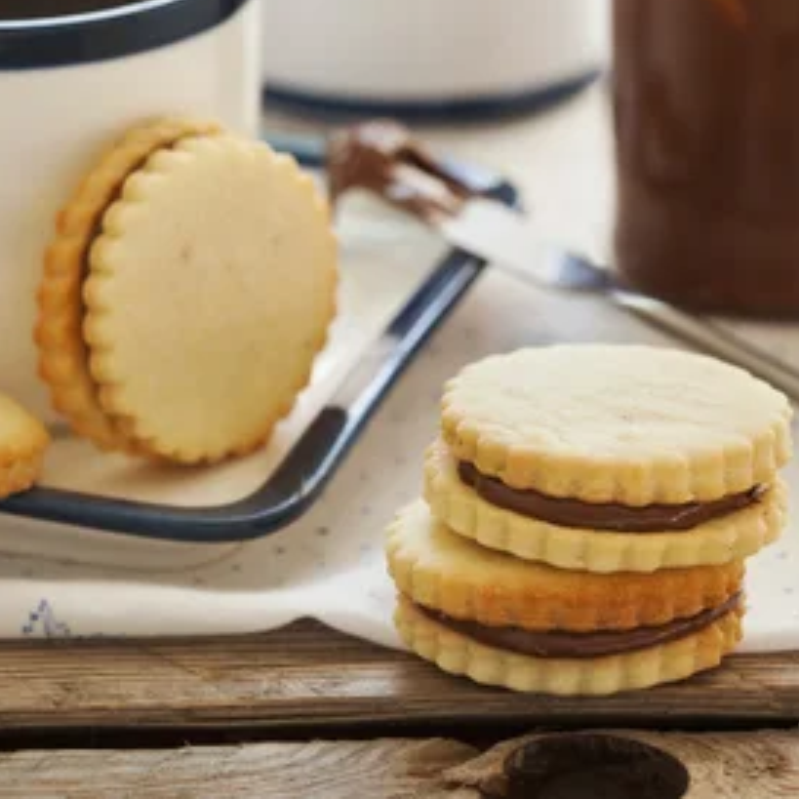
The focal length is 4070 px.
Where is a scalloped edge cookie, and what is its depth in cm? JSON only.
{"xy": [598, 542], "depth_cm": 58.0}
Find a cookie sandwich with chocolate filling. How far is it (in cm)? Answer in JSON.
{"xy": [610, 458], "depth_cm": 57.9}
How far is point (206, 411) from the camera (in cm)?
64.3
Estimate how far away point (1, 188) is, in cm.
64.0
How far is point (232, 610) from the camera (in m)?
0.618
